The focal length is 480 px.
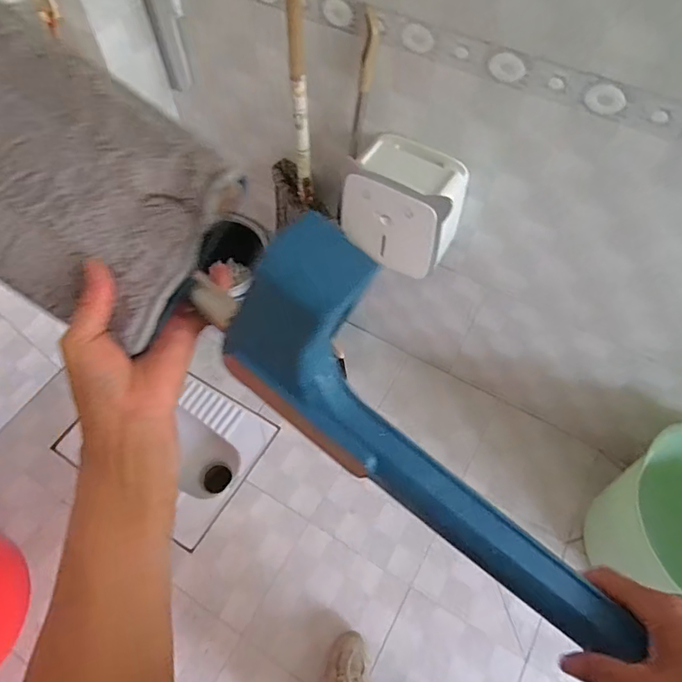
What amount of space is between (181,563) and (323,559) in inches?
14.12

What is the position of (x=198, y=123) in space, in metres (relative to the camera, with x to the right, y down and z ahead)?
(-0.333, -0.507, 1.128)

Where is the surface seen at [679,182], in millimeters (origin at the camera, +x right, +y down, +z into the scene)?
(506, -237, 722)

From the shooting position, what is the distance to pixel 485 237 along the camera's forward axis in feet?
3.275

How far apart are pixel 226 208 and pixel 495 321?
1003 millimetres

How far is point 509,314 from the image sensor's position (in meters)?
1.161

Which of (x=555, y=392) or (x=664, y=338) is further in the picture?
(x=555, y=392)

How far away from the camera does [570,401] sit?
1266mm

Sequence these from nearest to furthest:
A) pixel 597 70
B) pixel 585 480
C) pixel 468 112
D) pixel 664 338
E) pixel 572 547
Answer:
pixel 597 70, pixel 468 112, pixel 664 338, pixel 572 547, pixel 585 480

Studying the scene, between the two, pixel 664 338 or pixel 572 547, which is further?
pixel 572 547

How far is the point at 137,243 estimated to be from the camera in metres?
0.307

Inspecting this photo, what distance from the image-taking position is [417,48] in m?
0.758

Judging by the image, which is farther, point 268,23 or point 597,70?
point 268,23

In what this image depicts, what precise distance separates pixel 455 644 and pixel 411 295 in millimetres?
828

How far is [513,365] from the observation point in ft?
4.241

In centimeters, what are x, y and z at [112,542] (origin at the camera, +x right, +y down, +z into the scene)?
(-12.7, 11.2, 26.9)

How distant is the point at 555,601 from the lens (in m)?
0.308

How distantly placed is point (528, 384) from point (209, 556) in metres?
0.955

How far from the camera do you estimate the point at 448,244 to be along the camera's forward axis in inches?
40.94

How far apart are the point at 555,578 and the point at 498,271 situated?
84.3 centimetres

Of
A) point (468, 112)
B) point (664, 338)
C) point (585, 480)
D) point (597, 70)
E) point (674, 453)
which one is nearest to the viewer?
point (597, 70)

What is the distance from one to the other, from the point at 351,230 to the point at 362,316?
53.1 centimetres

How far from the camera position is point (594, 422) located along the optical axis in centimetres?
127.2
